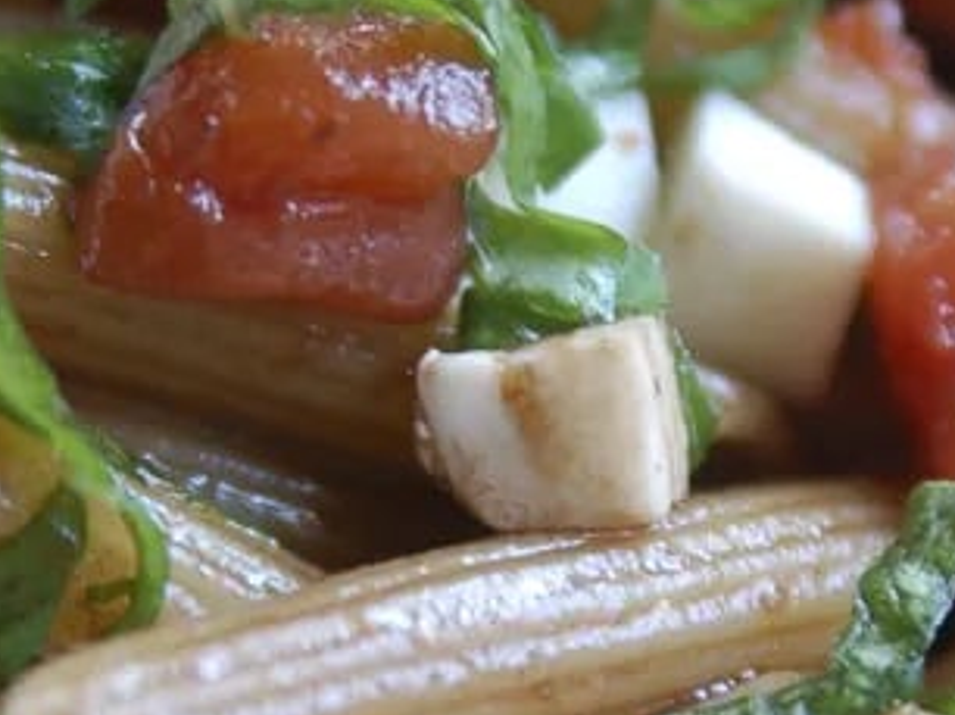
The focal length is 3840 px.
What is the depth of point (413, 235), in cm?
16.9
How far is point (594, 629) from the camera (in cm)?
16.4
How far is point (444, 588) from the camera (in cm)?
16.3
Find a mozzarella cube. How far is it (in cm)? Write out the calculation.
Location: (763, 248)
Edge pixels: (722, 95), (800, 401)
Span in pixels = √((800 − 722)² + (401 − 95)²) = 316 px
True span ≈ 1.5 cm
Distance from the camera = focal length × true span / span in pixels = 3840 × 1.5 / 316 = 18.2 cm
